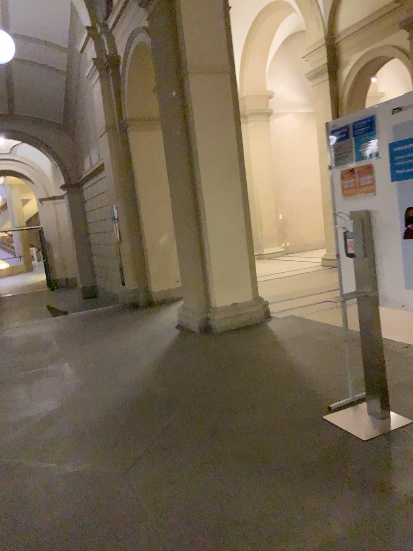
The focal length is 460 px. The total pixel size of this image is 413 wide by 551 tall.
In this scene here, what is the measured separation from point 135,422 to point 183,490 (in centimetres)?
99

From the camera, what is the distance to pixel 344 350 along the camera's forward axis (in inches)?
128

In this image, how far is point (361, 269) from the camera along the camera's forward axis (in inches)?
113

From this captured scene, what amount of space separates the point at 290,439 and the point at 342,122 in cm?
200

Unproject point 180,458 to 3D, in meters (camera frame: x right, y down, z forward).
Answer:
(-0.15, 1.13, 2.73)

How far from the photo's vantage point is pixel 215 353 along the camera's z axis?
473cm

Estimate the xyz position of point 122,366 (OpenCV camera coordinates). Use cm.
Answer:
(-85, 99, 467)

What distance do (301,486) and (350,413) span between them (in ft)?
2.77

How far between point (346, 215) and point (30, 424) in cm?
277

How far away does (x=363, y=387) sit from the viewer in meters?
3.20

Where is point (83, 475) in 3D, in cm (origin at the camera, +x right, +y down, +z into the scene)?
(-71, 120, 266)

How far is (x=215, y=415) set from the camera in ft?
10.8

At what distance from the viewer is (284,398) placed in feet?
11.3

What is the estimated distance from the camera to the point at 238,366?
427 centimetres

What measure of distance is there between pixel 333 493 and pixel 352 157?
1.92 meters

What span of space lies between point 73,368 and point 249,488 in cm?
293

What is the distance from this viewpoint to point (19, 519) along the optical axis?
7.62 feet

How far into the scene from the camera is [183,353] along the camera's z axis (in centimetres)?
486
